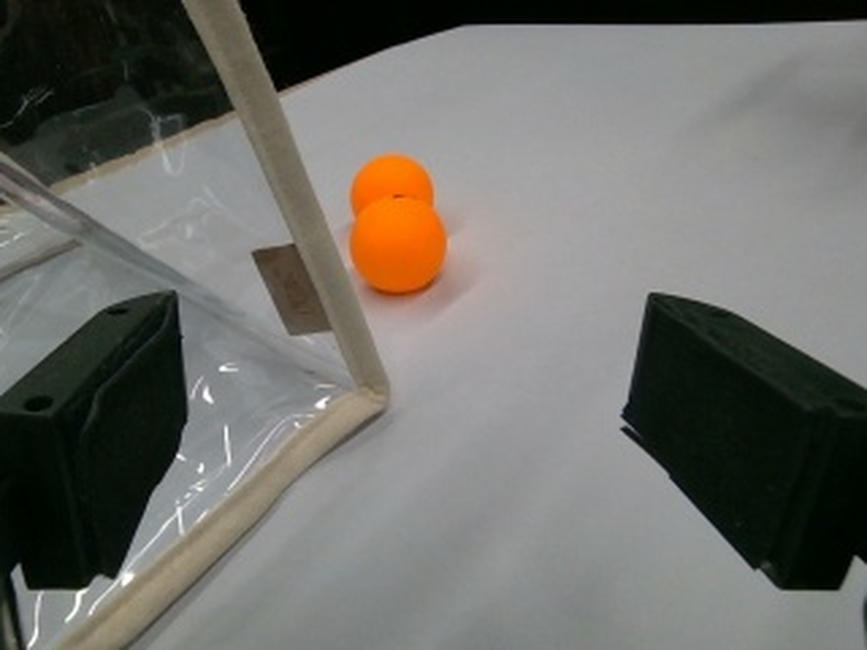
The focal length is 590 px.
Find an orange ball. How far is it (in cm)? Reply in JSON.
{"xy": [399, 239], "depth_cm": 23.3}
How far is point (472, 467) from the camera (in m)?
0.174
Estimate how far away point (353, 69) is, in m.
0.595
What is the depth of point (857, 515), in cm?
6.7
